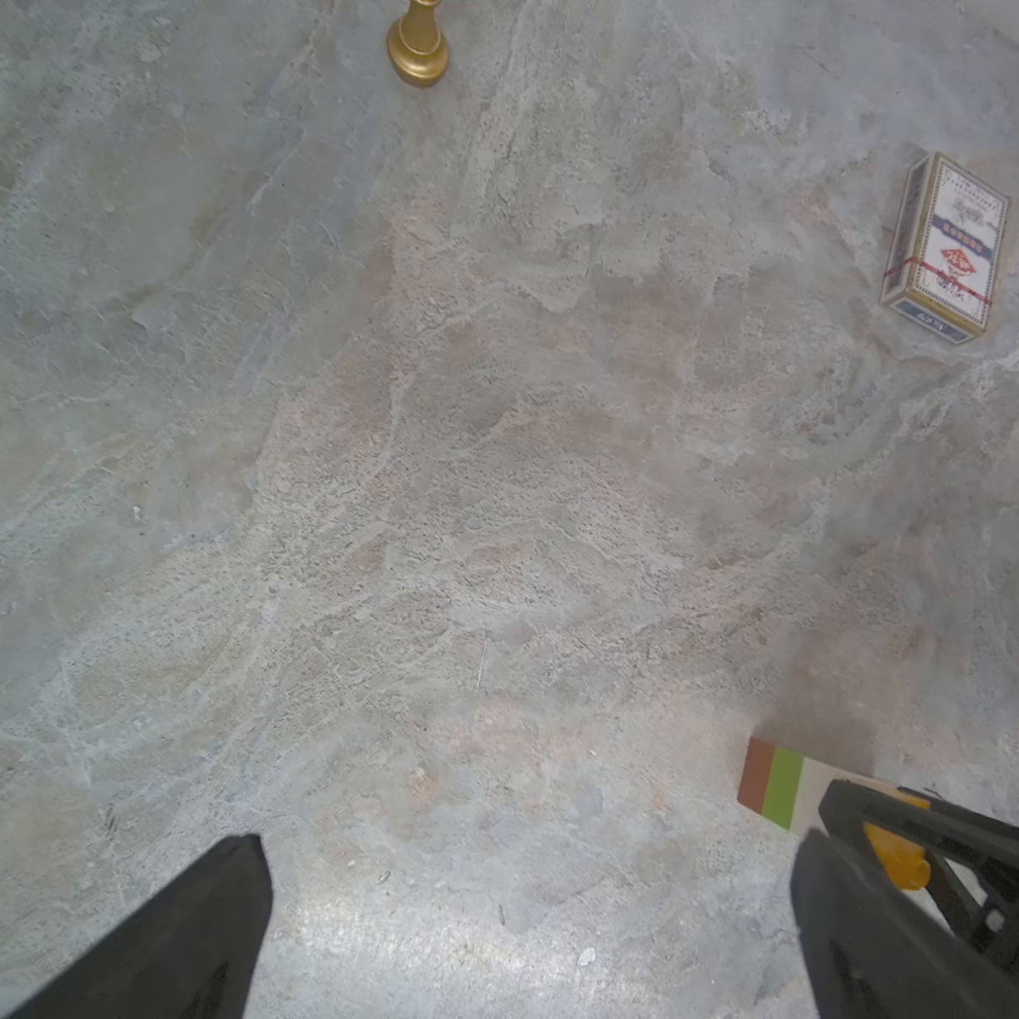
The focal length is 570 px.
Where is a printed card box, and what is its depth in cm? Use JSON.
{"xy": [945, 248], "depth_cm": 31.8}
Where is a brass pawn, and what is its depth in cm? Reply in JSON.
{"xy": [418, 49], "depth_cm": 25.9}
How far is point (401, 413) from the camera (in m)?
0.255
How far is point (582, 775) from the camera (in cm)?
26.2
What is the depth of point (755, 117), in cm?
31.4
